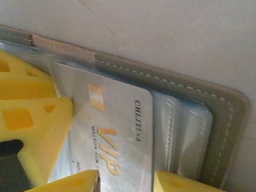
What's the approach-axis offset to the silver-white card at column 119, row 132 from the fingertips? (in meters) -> Roughly 0.014 m.
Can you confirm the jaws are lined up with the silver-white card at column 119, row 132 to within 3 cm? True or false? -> true
